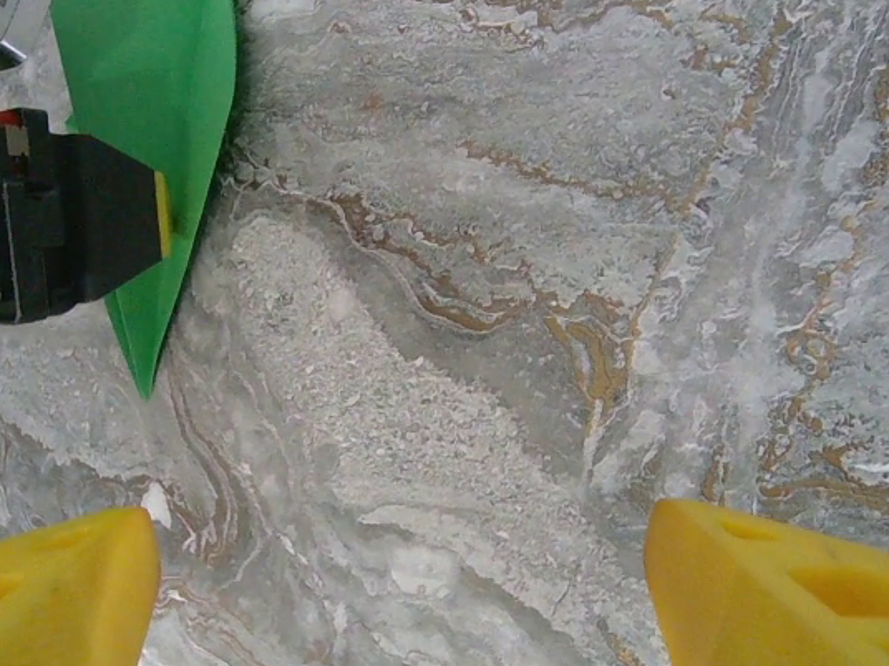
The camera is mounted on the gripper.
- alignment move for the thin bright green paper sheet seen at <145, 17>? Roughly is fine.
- The sideways and vertical offset from the gripper's axis to the thin bright green paper sheet seen at <145, 17> is 110 mm to the left and 60 mm up.
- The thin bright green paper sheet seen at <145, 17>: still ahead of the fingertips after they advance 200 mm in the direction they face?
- Yes
